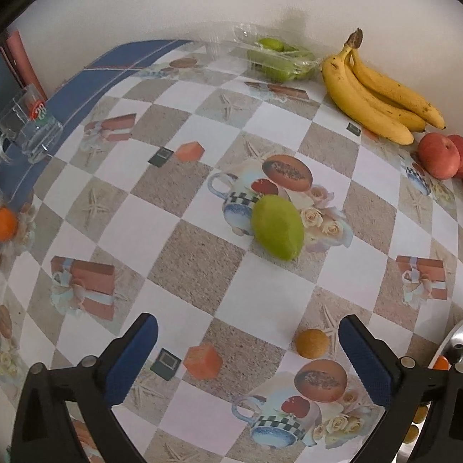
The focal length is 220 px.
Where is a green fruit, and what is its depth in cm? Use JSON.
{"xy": [275, 220], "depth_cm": 15.8}
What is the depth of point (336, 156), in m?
0.216
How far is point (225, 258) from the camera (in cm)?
18.2
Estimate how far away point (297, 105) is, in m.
0.236
